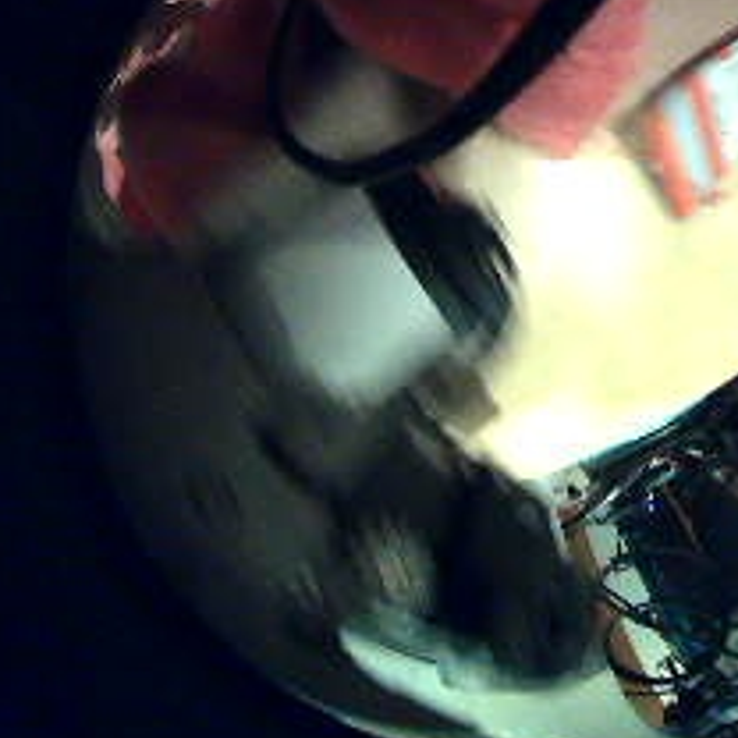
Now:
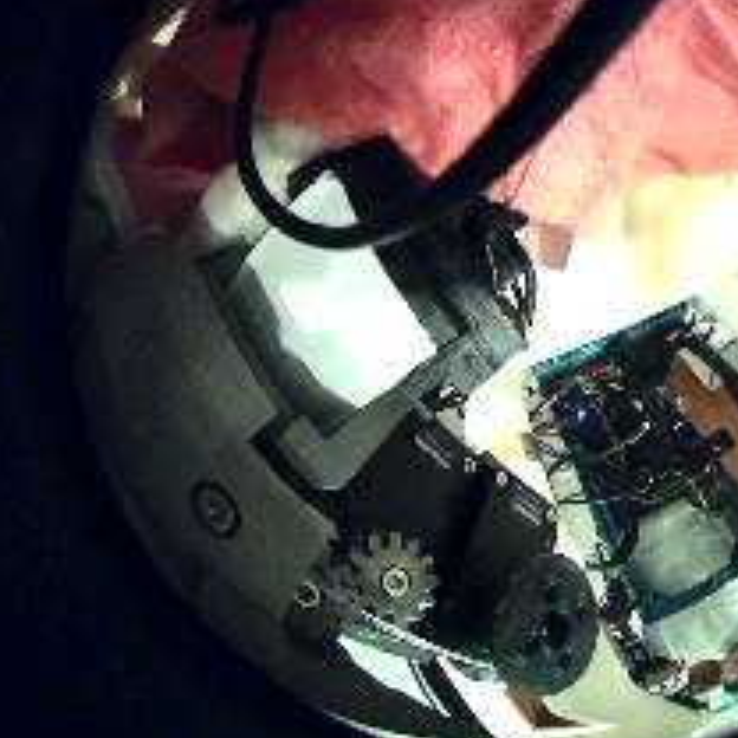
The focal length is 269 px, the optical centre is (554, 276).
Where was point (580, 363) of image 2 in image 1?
[658, 438]
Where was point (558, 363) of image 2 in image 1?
[625, 443]
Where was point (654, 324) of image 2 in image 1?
out of view
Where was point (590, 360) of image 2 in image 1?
[682, 427]
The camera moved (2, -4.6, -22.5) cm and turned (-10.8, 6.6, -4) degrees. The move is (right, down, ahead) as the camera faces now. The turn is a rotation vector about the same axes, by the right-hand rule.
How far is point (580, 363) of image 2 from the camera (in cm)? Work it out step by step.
Match in image 1: (658, 438)
Lens distortion: too large to triangulate
Depth by eye ≈ 48.8 cm
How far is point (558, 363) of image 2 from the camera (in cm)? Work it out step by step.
Match in image 1: (625, 443)
Lens distortion: too large to triangulate
Depth by eye ≈ 46.2 cm
